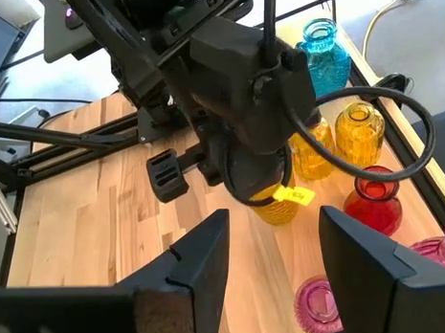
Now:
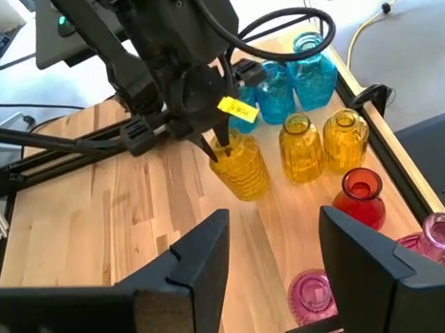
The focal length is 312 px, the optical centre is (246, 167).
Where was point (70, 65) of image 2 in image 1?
[78, 58]
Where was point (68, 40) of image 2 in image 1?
[75, 33]
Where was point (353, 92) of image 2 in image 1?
[368, 82]
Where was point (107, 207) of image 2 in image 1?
[113, 203]
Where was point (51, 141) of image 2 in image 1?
[57, 136]
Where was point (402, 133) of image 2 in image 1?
[420, 124]
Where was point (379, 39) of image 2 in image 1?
[397, 26]
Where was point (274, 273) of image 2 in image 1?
[282, 274]
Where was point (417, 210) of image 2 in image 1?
[439, 212]
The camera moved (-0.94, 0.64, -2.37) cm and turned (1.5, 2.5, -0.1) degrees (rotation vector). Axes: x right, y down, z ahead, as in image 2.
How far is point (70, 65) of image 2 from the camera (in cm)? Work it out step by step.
In image 1: (78, 58)
Lens distortion: small
With the camera's turn undone = (78, 58) rotated by (-1.5, -2.5, 0.1) degrees = (62, 64)
Parallax in x = 62 - 70 = -8 px, too small to triangulate
Depth by eye: about 88.1 cm
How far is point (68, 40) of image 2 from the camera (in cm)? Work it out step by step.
In image 1: (75, 33)
Lens distortion: small
With the camera's turn undone = (75, 33) rotated by (-1.5, -2.5, 0.1) degrees = (59, 39)
Parallax in x = 59 - 68 = -9 px, too small to triangulate
Depth by eye: about 85.5 cm
